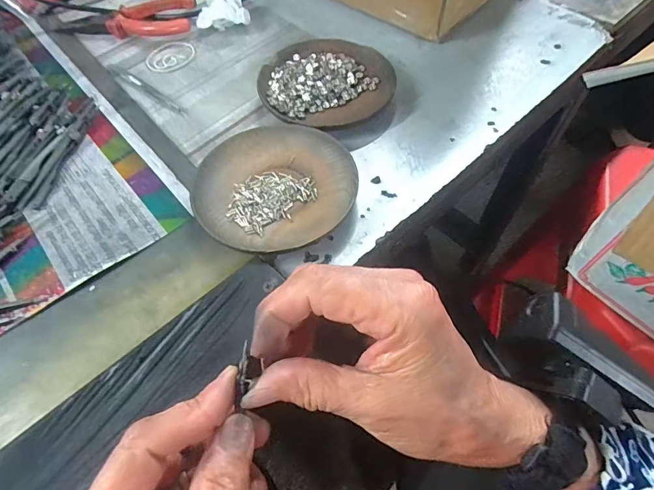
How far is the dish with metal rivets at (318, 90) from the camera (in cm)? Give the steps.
Opposite edges: (256, 83), (396, 83)
True size ≈ 12.3 cm
Size in pixels = 396 - 256 = 140 px
Focal length ≈ 410 px
Depth = focal length * true size / size in pixels = 410 * 12.3 / 140 = 36.0 cm
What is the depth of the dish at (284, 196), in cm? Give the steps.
Opposite edges: (191, 189), (358, 189)
True size ≈ 12.3 cm
Size in pixels = 358 - 191 = 167 px
Depth = focal length * true size / size in pixels = 410 * 12.3 / 167 = 30.2 cm
